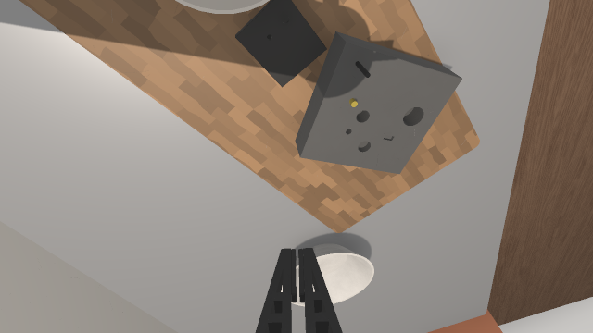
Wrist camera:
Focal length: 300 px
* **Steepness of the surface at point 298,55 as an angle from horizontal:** 0 deg
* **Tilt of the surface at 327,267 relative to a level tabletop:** 0 deg
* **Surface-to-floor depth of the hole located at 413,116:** 0.024 m
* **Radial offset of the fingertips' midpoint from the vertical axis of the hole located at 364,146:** 0.171 m
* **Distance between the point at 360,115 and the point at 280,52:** 0.122 m
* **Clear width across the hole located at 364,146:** 0.017 m
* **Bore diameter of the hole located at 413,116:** 0.026 m
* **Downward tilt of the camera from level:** 50 deg
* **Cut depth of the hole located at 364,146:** 0.009 m
